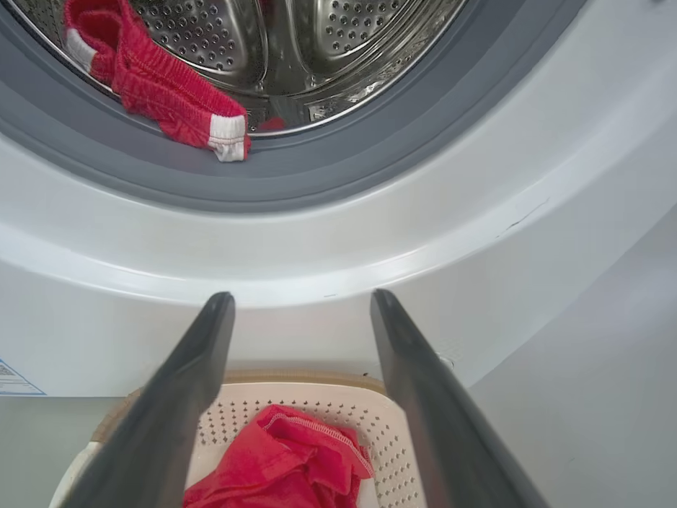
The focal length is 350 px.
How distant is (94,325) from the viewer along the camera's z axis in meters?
0.26

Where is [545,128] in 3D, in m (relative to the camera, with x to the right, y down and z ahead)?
(0.115, -0.069, 0.209)

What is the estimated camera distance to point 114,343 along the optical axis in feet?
0.94

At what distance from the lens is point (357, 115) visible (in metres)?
0.25

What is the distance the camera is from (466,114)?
0.20m

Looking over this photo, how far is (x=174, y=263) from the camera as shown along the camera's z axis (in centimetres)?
24.7

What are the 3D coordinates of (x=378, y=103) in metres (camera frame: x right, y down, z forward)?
(0.026, -0.101, 0.245)

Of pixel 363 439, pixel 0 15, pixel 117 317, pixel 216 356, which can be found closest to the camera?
pixel 216 356

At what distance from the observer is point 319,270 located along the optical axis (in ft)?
0.89

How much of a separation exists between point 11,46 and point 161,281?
164mm

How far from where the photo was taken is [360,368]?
0.37 metres

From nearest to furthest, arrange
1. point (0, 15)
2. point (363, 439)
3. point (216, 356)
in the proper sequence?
point (216, 356)
point (0, 15)
point (363, 439)

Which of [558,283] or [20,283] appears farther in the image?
[558,283]

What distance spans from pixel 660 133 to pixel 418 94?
130 millimetres

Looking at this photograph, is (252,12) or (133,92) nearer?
(133,92)

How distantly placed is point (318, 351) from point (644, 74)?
292mm

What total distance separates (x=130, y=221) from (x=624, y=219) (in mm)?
324

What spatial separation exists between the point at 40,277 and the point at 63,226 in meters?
0.04

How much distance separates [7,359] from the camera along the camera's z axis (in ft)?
0.95

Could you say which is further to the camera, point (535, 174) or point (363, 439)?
point (363, 439)

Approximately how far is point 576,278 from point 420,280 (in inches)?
5.01

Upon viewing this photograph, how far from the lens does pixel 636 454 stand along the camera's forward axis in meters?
0.49

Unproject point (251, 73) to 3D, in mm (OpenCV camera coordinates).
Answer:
(-120, -248, 482)
